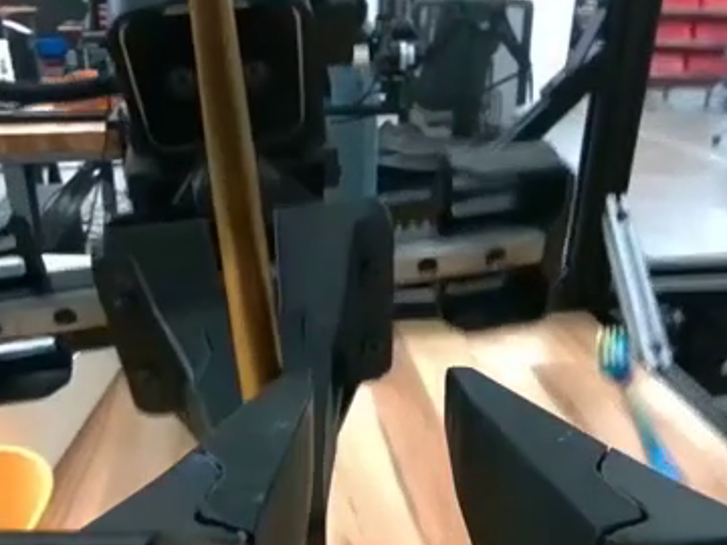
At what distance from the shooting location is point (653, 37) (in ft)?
1.77

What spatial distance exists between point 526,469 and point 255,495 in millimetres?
32

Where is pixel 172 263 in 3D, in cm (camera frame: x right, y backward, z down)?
(-4.7, -15.8, -0.2)

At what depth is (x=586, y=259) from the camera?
0.61m

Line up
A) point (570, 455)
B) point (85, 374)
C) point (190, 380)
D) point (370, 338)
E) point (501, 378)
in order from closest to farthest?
point (570, 455)
point (190, 380)
point (370, 338)
point (85, 374)
point (501, 378)

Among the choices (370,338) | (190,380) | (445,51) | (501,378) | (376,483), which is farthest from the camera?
(445,51)

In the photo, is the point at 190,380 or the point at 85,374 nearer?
the point at 190,380

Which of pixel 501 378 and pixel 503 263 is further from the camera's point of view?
pixel 501 378

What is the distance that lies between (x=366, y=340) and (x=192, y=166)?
2.68 inches

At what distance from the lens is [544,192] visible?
18.8 centimetres

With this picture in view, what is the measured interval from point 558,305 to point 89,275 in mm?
524

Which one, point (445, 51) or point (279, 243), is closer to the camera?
point (279, 243)

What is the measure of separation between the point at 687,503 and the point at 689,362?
669mm

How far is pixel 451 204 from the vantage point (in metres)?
0.19

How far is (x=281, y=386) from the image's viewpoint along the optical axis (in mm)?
95

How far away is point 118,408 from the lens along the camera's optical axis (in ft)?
1.51

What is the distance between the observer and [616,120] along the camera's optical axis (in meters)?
0.56

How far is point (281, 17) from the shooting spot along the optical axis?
6.22 inches

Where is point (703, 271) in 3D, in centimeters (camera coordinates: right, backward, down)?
(34.5, -68.2, -0.1)

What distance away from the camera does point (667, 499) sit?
6.5cm

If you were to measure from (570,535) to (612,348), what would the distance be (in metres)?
0.53

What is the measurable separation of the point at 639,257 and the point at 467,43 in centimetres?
187.8

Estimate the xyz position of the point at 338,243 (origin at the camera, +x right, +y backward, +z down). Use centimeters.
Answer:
(-0.6, -16.2, -0.7)
